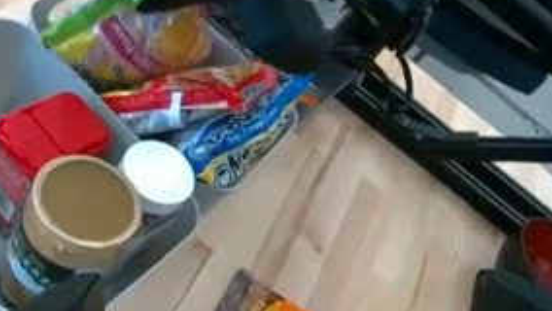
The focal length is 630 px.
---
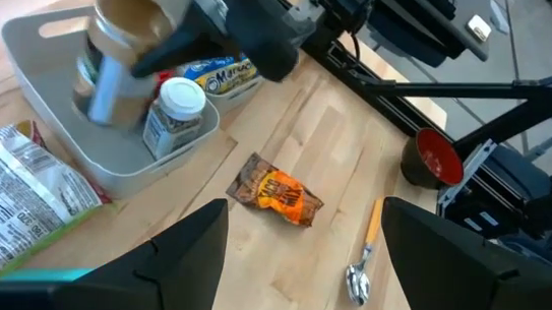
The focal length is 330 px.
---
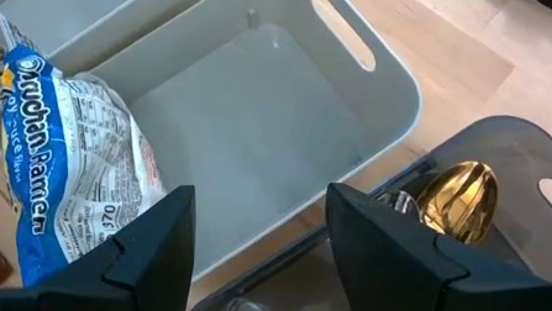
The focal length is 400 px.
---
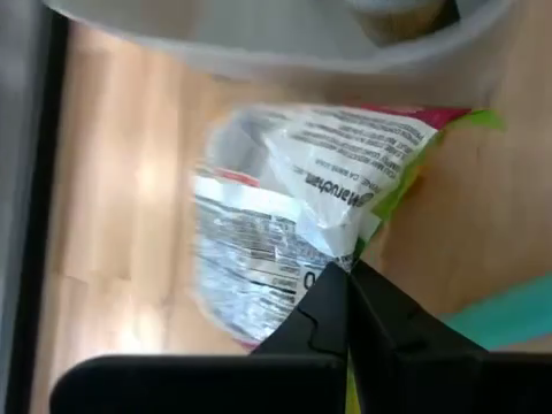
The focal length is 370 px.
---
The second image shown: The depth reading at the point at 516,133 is 58.0 centimetres.
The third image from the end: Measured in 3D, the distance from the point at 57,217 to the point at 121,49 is 16.4 centimetres.
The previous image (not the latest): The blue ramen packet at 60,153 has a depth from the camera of 15.7 centimetres.
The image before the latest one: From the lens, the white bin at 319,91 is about 28.4 centimetres away.
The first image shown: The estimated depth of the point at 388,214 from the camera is 63.4 centimetres.
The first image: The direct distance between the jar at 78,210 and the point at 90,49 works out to 14.2 centimetres.
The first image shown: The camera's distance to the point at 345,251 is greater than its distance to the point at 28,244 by 25.5 centimetres.
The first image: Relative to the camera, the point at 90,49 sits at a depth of 41.4 centimetres.
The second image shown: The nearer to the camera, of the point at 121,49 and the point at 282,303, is the point at 121,49.
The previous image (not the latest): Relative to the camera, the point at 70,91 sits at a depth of 17.8 centimetres.
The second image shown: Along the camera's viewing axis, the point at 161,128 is 34.1 centimetres out.
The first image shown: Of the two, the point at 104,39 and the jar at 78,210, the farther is the point at 104,39.
